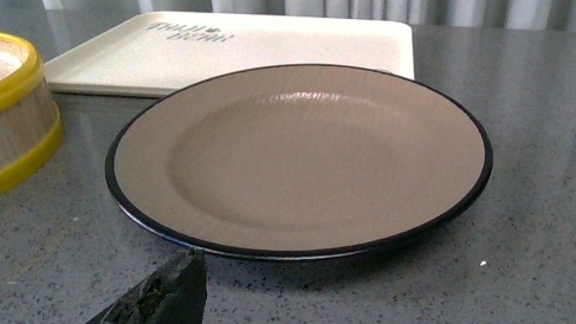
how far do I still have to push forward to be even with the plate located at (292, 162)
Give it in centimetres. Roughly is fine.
19 cm.

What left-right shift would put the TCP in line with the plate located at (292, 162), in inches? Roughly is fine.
Left by 2 in.

